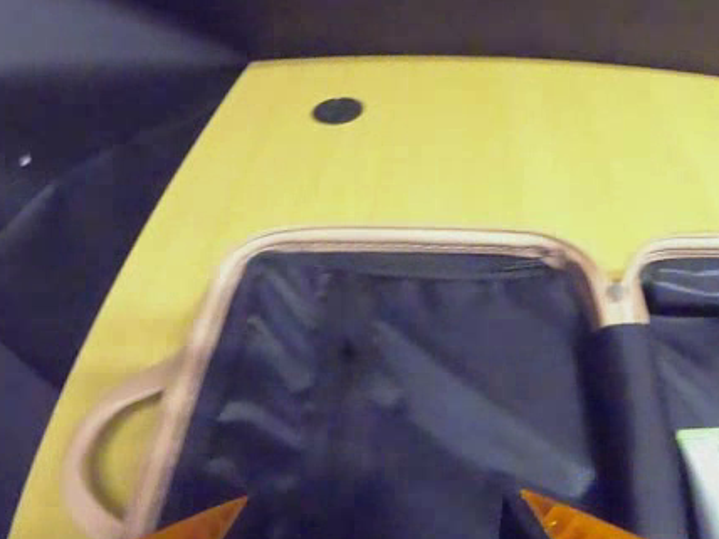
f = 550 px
Please compare the spot at column 662, row 282 and the spot at column 535, row 437 and say which is nearer to the camera.
spot at column 535, row 437
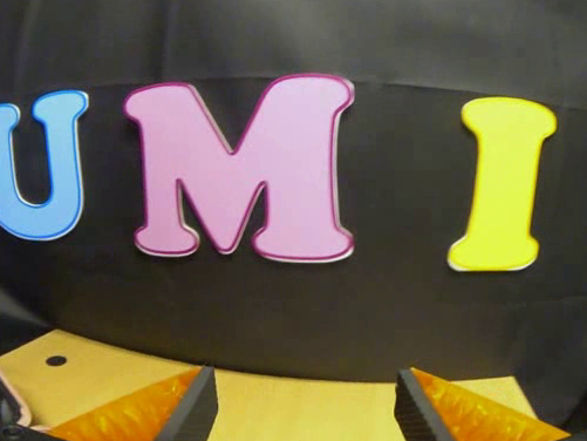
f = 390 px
Please compare the spot at column 478, row 171 and the spot at column 118, row 218 and say which is nearer to the camera.
spot at column 478, row 171
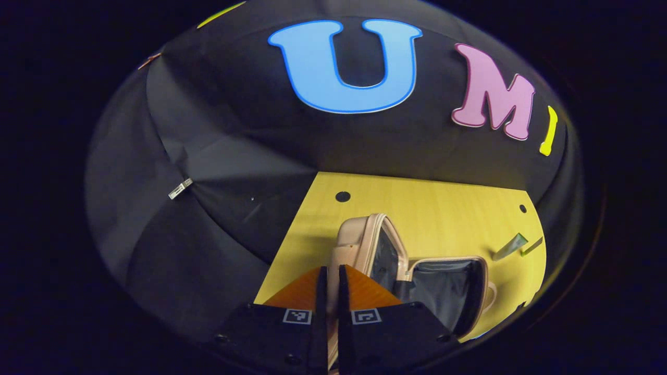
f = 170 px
Please compare the spot at column 460, row 118 and the spot at column 322, row 187 and say which is nearer to the camera.
spot at column 460, row 118
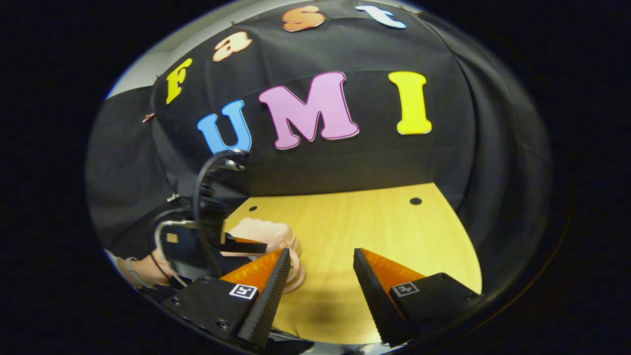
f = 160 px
Please compare the spot at column 265, row 137 and the spot at column 428, row 243 and say which is nearer to the camera.
spot at column 428, row 243
